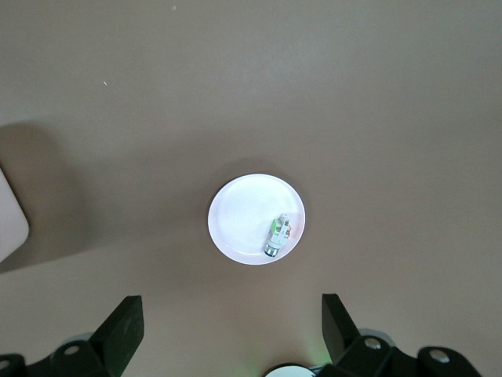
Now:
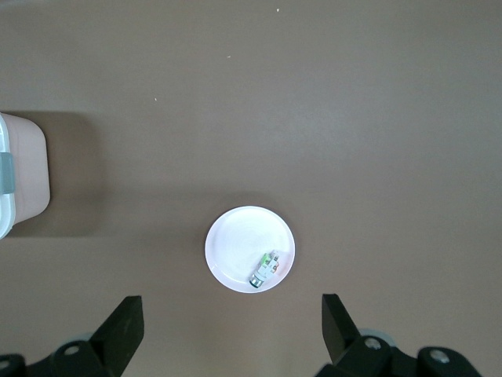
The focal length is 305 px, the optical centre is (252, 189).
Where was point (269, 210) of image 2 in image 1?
[267, 174]
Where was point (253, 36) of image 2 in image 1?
out of view
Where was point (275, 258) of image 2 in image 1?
[286, 223]
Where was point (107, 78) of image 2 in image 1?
[41, 72]
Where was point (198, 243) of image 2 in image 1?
[201, 226]
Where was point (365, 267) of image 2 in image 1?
[381, 206]
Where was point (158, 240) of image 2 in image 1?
[158, 235]
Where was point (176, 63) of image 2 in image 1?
[114, 32]
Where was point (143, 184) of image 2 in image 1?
[123, 181]
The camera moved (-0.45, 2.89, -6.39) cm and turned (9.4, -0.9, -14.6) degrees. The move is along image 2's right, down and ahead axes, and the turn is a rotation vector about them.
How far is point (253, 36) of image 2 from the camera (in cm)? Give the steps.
Same point in image 1: out of view, so can't triangulate
Depth ~ 58.2 cm
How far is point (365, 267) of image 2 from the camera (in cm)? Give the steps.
Same point in image 1: (381, 206)
Lens distortion: small
With the camera's turn undone = (381, 206) rotated by (-9.4, 0.9, 14.6) degrees = (376, 291)
Disparity in y = 291 - 267 = 24 px
Pixels from centre = 291 - 189 = 102 px
Depth = (focal length * move down - pixels from centre * move ahead) / disparity = (305 * 2.89 - 102 * (-6.39)) / 24 = (881.45 - (-651.78)) / 24 = 1533.23 / 24 = 63.9 cm
